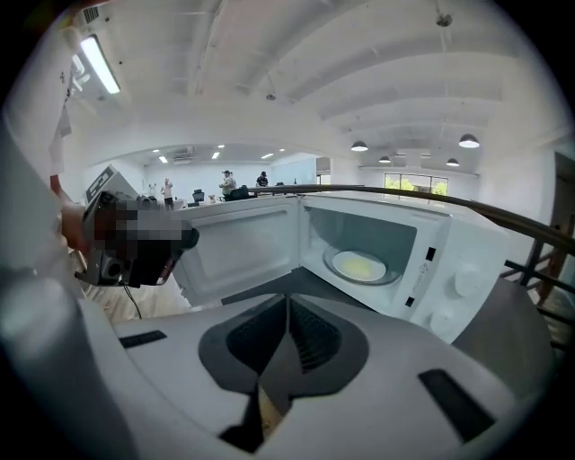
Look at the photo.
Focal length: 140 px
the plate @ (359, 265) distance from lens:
14.6in
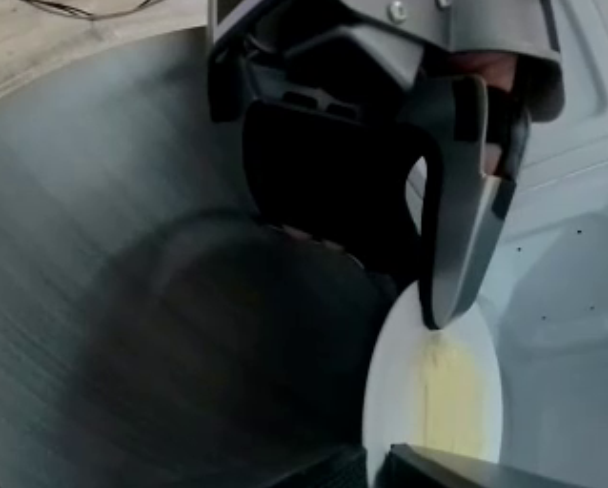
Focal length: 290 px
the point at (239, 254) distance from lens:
6.9in
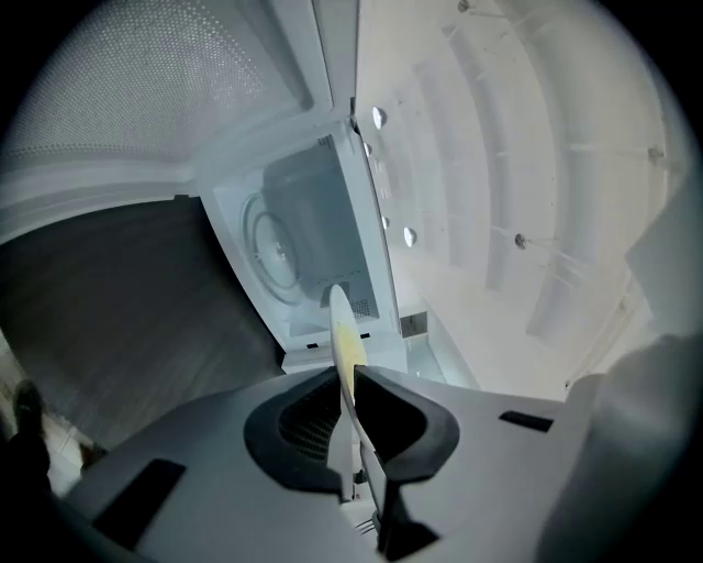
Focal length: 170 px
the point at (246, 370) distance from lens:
10.3in
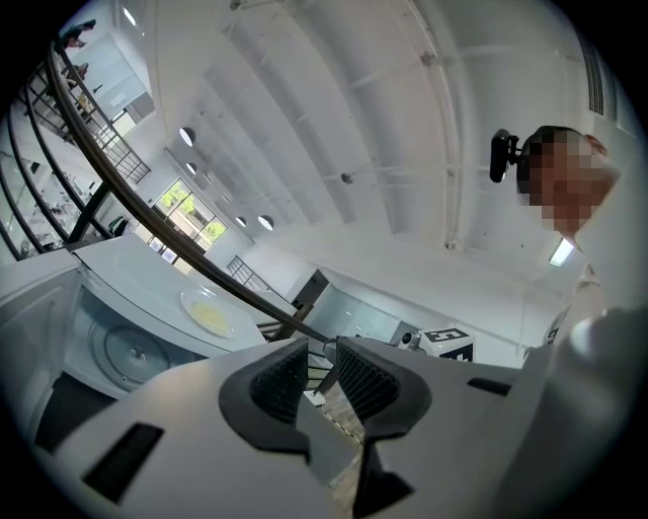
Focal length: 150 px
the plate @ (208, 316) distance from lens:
11.2in
